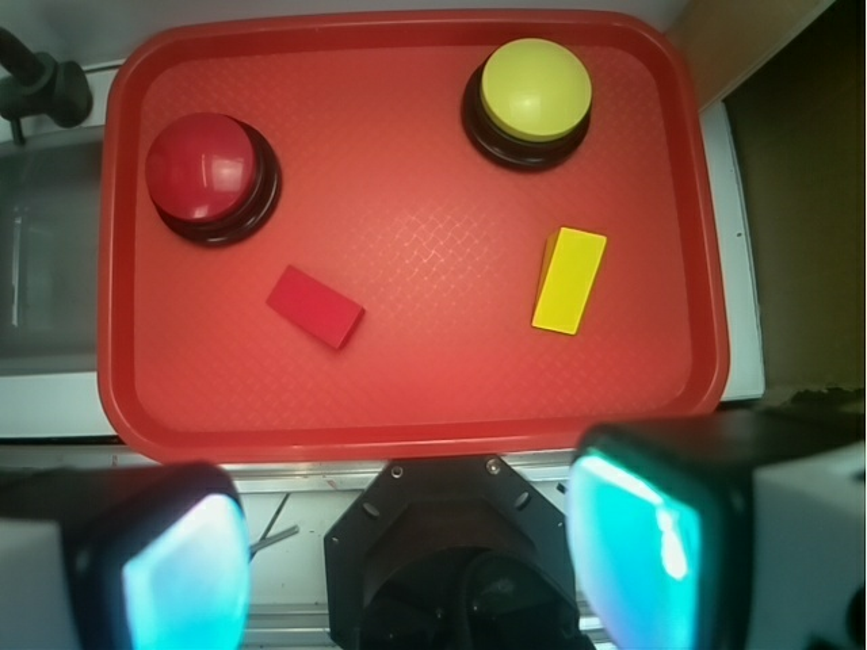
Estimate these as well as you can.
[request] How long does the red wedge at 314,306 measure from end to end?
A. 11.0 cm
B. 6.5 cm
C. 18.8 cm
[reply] B
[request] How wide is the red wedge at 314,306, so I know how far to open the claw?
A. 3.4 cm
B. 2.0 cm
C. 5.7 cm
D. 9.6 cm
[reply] A
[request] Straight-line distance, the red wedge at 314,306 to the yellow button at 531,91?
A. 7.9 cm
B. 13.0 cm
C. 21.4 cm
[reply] C
